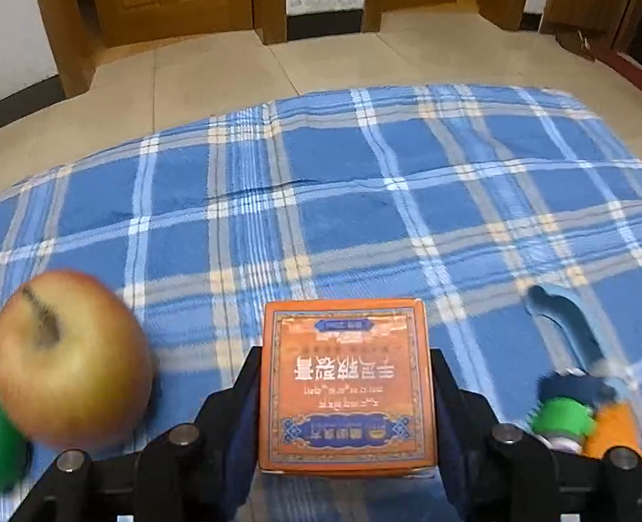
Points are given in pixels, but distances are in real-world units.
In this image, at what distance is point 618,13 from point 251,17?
238.6 centimetres

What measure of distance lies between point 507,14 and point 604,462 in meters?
2.430

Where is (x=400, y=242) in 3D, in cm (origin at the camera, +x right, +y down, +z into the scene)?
(4.1, -1.0, 20.5)

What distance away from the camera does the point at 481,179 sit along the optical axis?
233mm

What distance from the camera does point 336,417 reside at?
9.3 cm

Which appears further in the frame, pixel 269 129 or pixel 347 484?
pixel 269 129

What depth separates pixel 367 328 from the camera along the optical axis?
0.105m

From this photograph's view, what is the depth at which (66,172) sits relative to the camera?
237 millimetres

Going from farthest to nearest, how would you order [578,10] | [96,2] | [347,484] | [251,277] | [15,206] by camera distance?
1. [578,10]
2. [96,2]
3. [15,206]
4. [251,277]
5. [347,484]

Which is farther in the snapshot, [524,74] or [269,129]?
[524,74]

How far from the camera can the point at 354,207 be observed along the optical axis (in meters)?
0.219

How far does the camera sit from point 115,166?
0.239 m

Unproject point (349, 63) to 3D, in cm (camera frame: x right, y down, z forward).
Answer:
(10.0, -77.3, 143.9)

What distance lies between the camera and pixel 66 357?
0.111 m

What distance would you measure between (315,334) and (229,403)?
0.096 ft

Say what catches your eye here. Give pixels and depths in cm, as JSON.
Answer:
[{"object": "apple", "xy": [69, 356], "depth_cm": 11.2}]

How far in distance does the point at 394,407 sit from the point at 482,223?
5.98 inches

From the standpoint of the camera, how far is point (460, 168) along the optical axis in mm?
239
